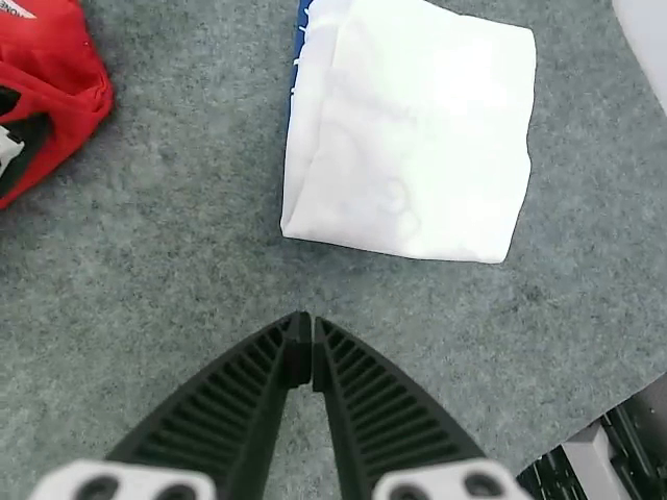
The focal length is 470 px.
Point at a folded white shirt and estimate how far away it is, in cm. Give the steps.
Pixel: (412, 136)
Edges: (288, 119), (526, 138)
Apparent size = √((526 − 288)² + (138 − 119)²) = 239 px
True size ≈ 15.0 cm
Depth = focal length × true size ÷ apparent size = 470 × 15.0 ÷ 239 = 29.5 cm
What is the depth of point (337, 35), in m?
0.28
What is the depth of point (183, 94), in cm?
31.0
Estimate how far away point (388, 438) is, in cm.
8.8
